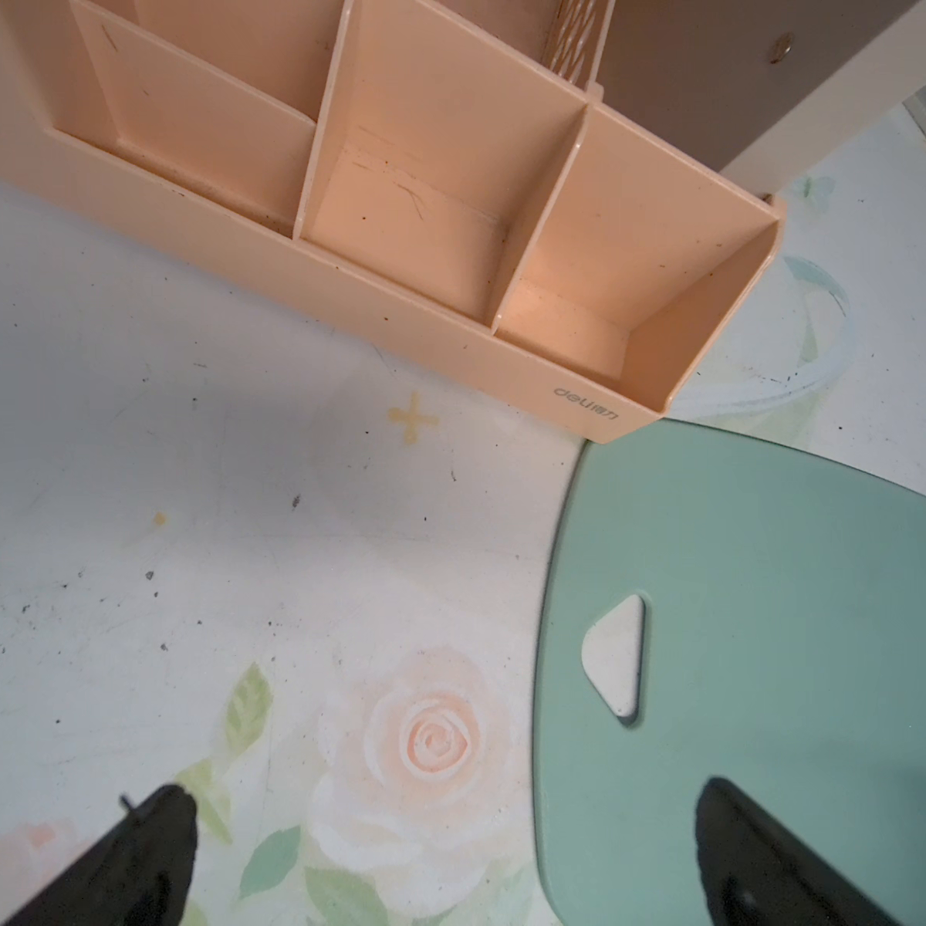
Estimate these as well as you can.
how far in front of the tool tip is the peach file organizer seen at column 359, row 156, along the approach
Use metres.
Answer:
approx. 0.181 metres
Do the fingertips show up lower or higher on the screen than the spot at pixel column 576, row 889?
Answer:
higher
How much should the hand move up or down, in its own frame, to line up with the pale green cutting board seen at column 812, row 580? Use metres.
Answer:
0.092 metres down
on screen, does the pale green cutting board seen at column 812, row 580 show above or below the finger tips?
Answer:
above
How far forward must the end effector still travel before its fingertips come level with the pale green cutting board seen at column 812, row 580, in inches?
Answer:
approx. 7.0 inches
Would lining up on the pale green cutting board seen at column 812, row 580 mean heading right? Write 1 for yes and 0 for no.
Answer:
1
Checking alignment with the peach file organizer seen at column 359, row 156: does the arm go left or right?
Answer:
left
